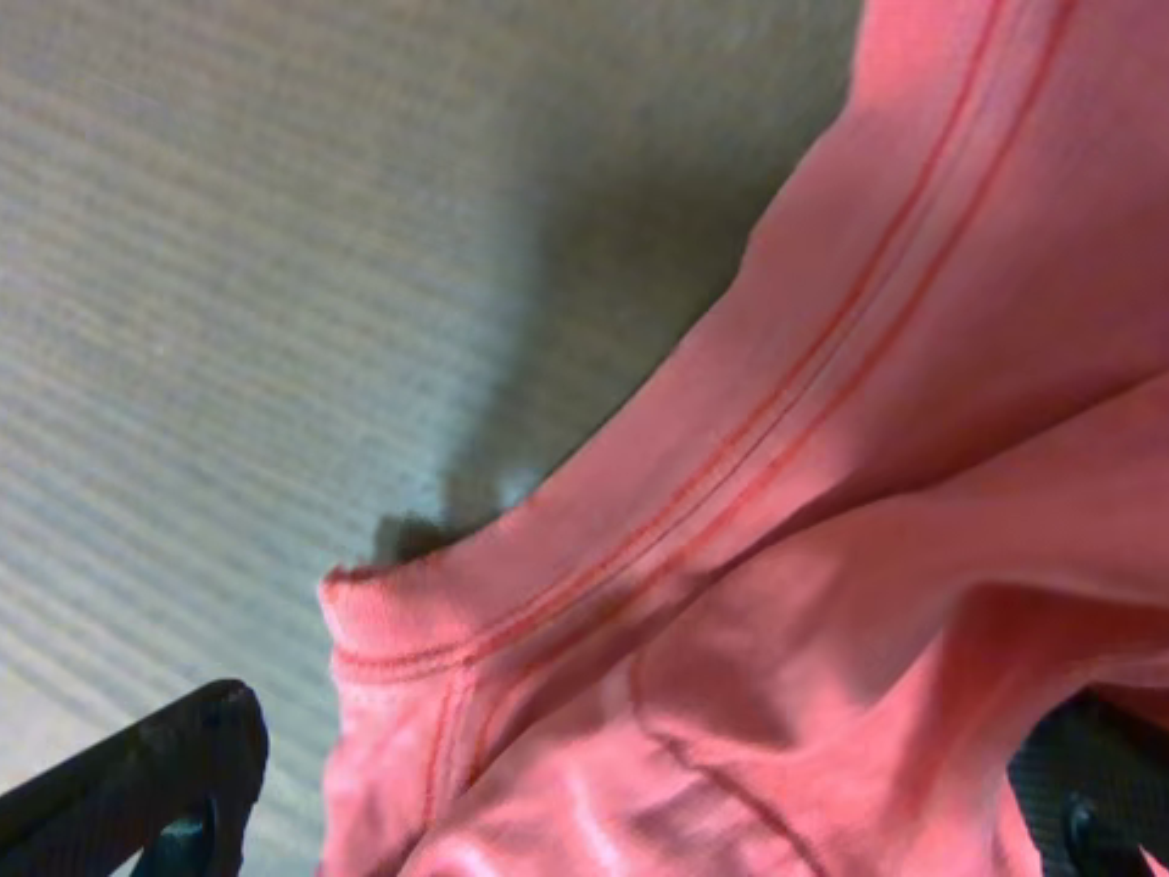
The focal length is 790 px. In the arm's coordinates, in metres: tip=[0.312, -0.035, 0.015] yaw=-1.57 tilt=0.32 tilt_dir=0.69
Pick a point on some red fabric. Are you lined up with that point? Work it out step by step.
Red fabric: pixel (1002, 473)
Spot straight below the gripper: (653, 656)
Offset right in the picture ≈ 0.044 m
Offset up in the picture ≈ 0.029 m
Picture right, in the arm's axes = (cos(yaw), sin(yaw)) = (cos(-1.57), sin(-1.57)) = (0.001, -1.000)
Picture up, in the arm's axes = (-sin(yaw), cos(yaw)) = (1.000, 0.001)
Move = offset right × picture right + offset up × picture up = 0.044 × (0.001, -1.000) + 0.029 × (1.000, 0.001) = (0.029, -0.044) m
New position = tip + move = (0.312, -0.035) + (0.029, -0.044) = (0.341, -0.079) m
Distance to move = √(0.029² + (-0.044)²) = 0.053 m
Lined up (within 0.02 m)? 0.053 ≥ 0.02, so no
